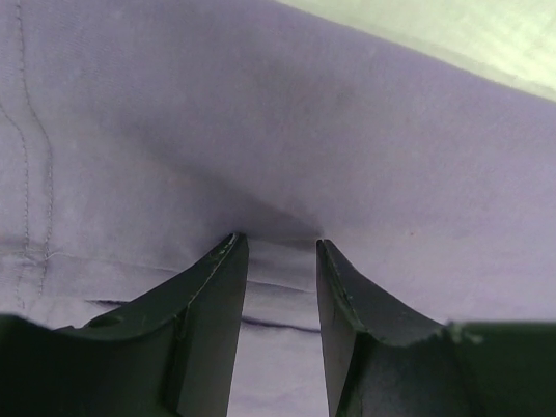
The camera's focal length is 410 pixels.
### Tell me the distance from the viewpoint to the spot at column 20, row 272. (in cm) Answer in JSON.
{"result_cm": 15.1}

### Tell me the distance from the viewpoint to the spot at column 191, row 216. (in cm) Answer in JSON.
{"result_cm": 14.8}

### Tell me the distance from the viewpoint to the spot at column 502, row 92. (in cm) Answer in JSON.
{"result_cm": 13.2}

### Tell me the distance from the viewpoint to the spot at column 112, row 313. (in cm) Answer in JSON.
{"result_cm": 8.0}

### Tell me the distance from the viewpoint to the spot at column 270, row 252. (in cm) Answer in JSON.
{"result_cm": 15.9}

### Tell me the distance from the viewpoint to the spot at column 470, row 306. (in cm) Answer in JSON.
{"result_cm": 18.8}

